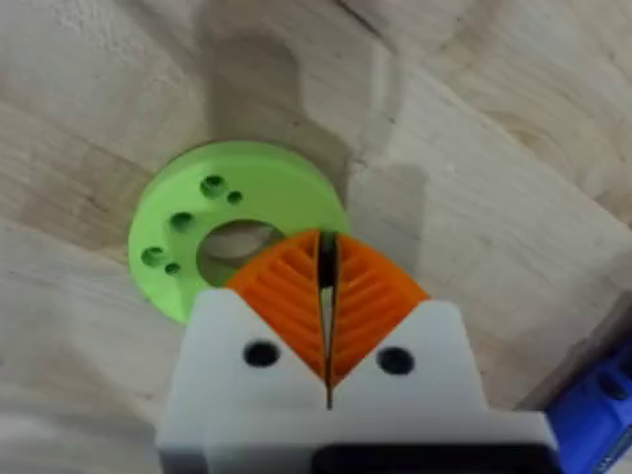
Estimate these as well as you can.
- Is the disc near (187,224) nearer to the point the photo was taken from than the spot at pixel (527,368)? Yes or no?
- Yes
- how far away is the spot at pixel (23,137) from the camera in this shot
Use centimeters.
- 17.2 centimeters
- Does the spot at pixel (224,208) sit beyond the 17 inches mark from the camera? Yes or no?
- No
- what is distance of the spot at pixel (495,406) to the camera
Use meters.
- 0.313 meters
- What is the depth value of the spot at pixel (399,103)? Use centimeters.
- 19.0 centimeters
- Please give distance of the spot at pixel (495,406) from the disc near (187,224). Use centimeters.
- 23.3 centimeters
